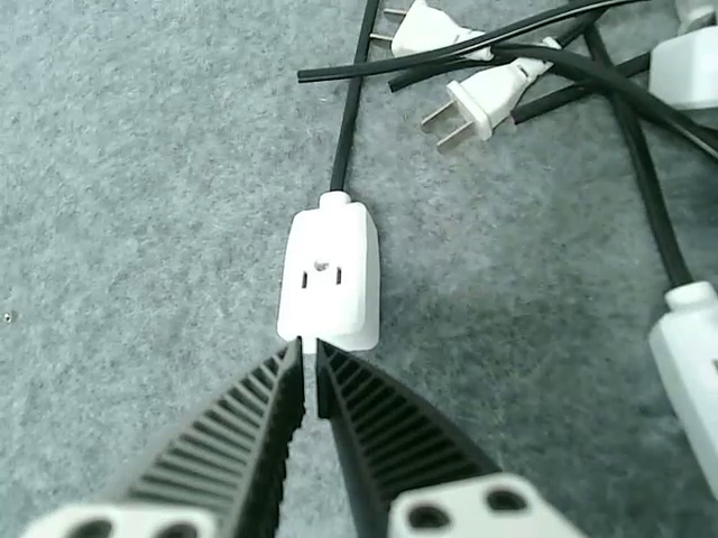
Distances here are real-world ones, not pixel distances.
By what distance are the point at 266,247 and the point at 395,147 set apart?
64 mm

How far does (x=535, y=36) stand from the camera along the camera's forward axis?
0.191 meters

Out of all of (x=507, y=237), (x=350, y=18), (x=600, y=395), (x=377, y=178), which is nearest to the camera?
(x=600, y=395)

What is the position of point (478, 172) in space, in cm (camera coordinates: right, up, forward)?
(4.4, 3.5, 18.2)

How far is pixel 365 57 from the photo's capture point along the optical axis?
0.211m

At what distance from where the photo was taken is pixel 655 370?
146mm

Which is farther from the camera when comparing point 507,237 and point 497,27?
point 497,27

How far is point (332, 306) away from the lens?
6.24 inches

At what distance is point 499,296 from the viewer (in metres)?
0.166

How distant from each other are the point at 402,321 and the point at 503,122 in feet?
0.267

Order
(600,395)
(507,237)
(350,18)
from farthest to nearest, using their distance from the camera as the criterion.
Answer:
(350,18) > (507,237) > (600,395)

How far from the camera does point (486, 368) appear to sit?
16.1 centimetres

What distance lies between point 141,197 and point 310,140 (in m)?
0.083

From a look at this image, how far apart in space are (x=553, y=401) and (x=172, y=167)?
0.185 metres

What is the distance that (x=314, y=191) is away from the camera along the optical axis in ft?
0.665

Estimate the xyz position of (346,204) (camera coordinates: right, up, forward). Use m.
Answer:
(-0.004, 0.023, 0.176)

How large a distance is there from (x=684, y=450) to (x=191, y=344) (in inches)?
6.56

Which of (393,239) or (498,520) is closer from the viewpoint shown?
(498,520)

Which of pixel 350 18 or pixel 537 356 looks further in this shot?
pixel 350 18

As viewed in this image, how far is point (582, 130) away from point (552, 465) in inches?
4.33

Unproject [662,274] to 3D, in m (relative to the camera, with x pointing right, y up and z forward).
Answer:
(0.092, -0.001, 0.153)

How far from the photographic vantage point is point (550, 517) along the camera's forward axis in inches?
2.74

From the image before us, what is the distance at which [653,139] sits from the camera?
6.54 inches
